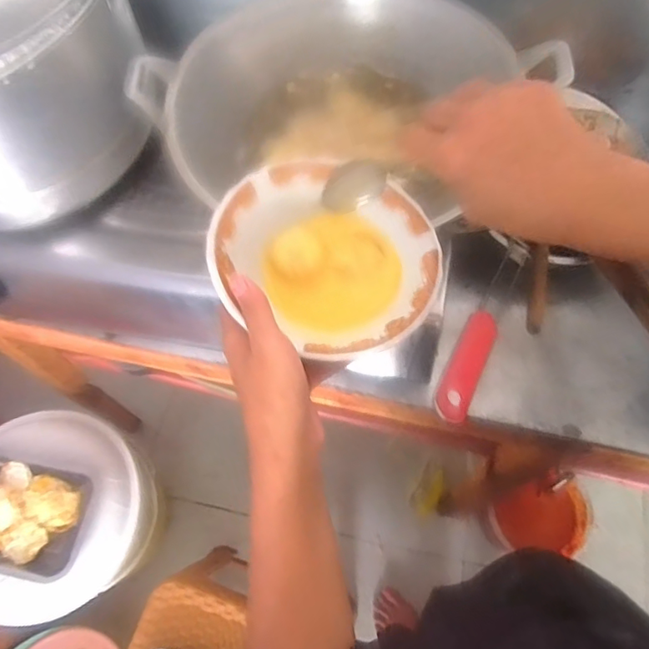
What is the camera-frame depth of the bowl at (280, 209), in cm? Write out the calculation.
Edge pixels: (206, 260), (442, 260)
Physical size parallel to the image plane ≈ 17.7 cm
Apparent size = 442 - 206 = 236 px
Focal length ≈ 550 px
Distance from the camera = focal length × physical size / apparent size = 550 × 17.7 / 236 = 41.2 cm
